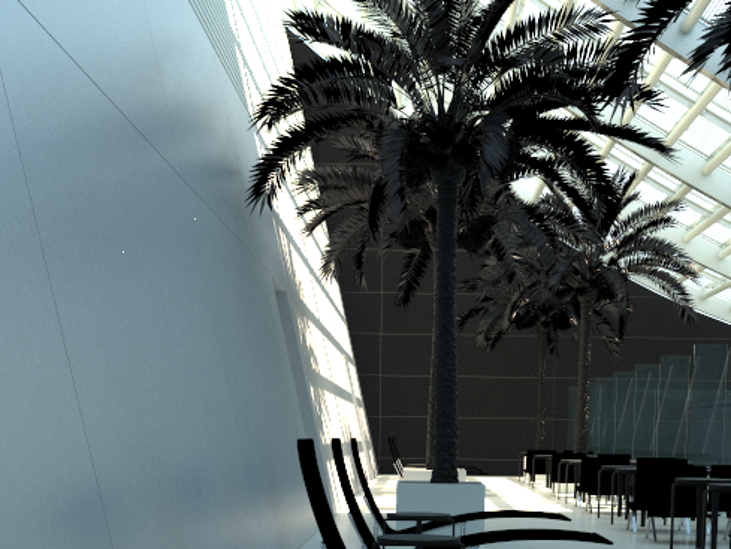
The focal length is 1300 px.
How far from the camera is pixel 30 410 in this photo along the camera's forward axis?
513 centimetres

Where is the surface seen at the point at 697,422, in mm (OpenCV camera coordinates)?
(5118, 2219, 20018)

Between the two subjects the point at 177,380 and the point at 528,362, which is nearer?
the point at 177,380

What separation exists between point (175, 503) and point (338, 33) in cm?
803

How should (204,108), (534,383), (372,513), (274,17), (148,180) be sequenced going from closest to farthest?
(148,180)
(372,513)
(204,108)
(274,17)
(534,383)

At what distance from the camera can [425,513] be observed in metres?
11.1

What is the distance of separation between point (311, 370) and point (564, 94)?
797 cm

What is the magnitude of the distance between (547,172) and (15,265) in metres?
11.4

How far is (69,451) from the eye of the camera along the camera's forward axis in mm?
5528

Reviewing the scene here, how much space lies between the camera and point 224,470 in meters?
9.60

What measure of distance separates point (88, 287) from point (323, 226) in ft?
103

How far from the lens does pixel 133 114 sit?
30.8ft

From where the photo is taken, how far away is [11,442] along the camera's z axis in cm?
478

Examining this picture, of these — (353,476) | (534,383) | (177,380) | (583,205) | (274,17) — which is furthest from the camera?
(534,383)

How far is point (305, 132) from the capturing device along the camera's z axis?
15232 mm

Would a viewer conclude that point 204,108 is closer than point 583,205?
Yes

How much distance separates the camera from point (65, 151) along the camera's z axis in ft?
22.8

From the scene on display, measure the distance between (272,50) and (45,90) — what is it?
24.2 metres

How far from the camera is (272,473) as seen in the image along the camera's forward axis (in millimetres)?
12508

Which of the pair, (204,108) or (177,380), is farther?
(204,108)

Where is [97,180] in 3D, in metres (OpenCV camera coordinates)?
(-1.48, -0.49, 7.60)

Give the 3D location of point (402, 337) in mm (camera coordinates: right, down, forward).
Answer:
(1118, 1870, 39941)

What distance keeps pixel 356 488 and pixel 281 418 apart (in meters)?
11.8
